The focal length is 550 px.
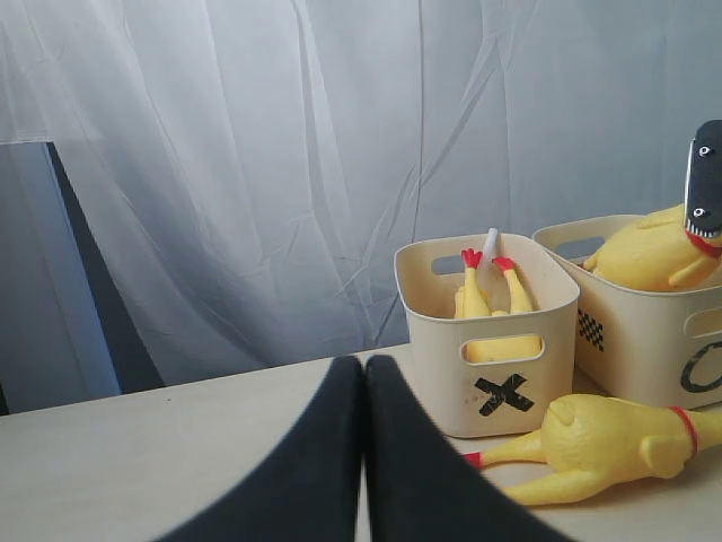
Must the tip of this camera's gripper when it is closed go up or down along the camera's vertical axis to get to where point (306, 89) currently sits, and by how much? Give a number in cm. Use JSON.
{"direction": "up", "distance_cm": 25.6}

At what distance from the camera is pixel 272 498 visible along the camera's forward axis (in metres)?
0.067

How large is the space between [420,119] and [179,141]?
35.9 cm

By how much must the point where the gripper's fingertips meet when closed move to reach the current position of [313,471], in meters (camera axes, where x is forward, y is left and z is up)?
(-0.046, 0.008, 0.002)

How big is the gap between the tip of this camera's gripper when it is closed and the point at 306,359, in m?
0.877

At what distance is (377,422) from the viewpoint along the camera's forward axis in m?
0.088

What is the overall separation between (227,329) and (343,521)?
958mm

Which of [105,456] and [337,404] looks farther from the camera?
[105,456]

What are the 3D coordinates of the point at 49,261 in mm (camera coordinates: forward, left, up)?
(922, 510, -26)

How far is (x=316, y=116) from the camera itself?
2.674 feet

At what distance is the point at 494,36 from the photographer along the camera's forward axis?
80.3 cm

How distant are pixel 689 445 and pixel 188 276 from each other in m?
0.733

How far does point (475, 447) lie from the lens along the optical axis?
0.566 meters

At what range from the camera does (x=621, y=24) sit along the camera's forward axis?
2.691 ft

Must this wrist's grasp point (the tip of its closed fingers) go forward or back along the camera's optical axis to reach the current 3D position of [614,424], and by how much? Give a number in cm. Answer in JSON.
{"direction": "forward", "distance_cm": 35.6}

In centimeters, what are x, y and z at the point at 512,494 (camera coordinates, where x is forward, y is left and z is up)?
(48.6, -13.3, -21.5)

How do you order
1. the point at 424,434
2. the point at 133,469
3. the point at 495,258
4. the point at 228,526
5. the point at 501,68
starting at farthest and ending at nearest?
the point at 501,68 → the point at 495,258 → the point at 133,469 → the point at 424,434 → the point at 228,526

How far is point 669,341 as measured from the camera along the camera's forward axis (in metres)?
0.556

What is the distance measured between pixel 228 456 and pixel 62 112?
559 mm

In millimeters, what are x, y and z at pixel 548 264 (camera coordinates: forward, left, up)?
(649, -220, -22)

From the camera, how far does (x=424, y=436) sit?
8.4 cm

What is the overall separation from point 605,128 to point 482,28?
254mm

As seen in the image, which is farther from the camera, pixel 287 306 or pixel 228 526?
pixel 287 306

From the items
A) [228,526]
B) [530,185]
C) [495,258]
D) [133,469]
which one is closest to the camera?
[228,526]

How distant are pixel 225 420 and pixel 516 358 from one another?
1.129ft

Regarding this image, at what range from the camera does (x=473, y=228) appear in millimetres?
901

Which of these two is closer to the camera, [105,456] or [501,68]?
[105,456]
